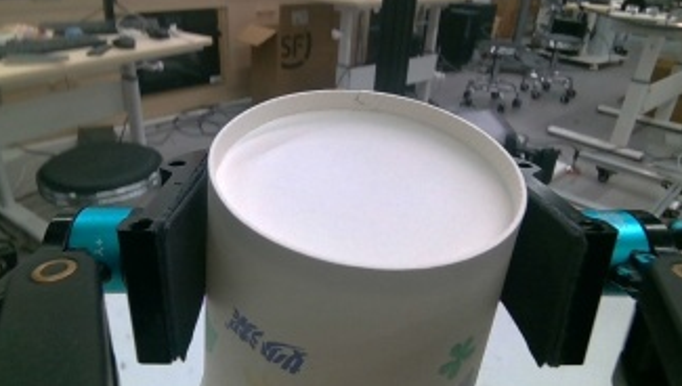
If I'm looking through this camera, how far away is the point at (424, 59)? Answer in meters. About 2.72 metres.
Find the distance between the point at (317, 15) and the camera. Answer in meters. About 2.59 metres.
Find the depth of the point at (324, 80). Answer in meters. About 2.82 metres.
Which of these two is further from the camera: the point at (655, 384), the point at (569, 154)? The point at (569, 154).
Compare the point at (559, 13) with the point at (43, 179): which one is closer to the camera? The point at (43, 179).
